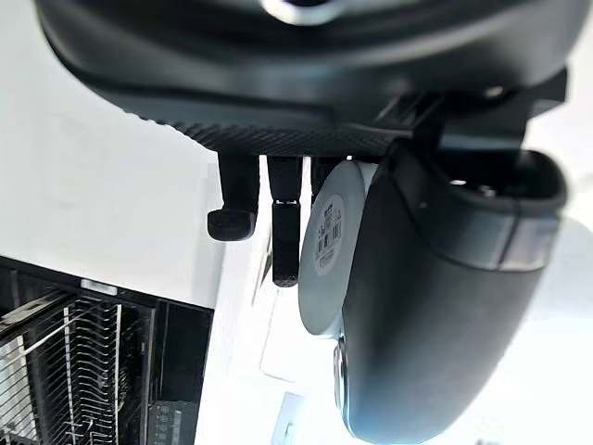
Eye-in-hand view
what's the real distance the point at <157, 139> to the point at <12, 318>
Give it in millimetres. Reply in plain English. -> Around 385 mm, point to point.
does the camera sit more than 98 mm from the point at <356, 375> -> No.
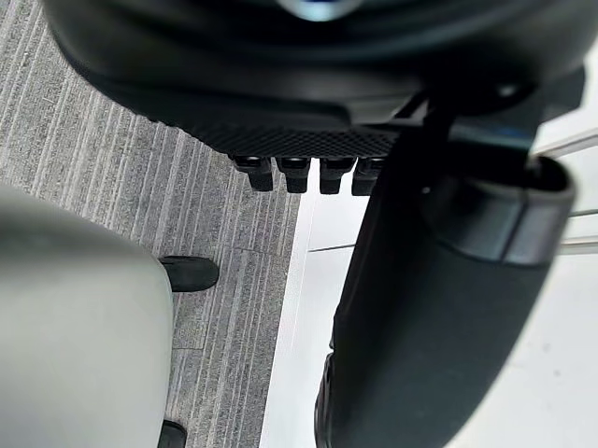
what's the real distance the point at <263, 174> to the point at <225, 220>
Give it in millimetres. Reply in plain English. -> Around 504 mm, point to point.
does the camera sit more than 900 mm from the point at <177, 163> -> No.
